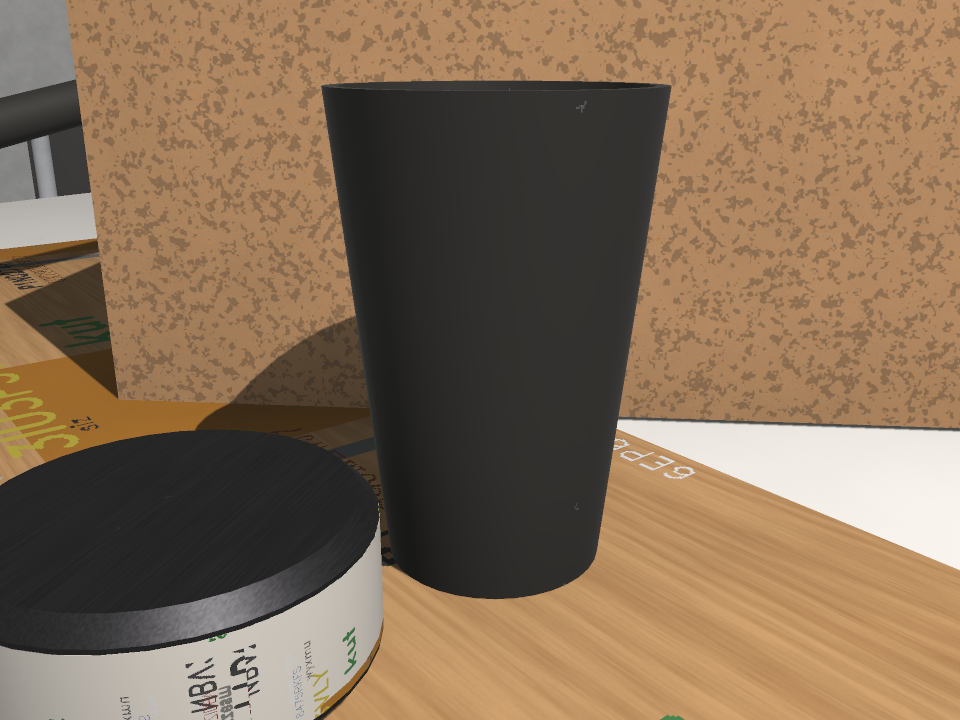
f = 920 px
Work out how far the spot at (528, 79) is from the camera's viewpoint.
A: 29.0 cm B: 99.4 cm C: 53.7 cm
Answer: A
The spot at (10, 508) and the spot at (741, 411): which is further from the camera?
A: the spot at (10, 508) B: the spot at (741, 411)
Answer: B
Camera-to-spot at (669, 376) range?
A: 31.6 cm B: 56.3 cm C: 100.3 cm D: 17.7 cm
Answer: A
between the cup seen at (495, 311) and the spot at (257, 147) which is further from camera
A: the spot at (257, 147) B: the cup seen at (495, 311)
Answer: A
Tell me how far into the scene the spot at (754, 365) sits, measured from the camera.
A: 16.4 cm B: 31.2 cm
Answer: B
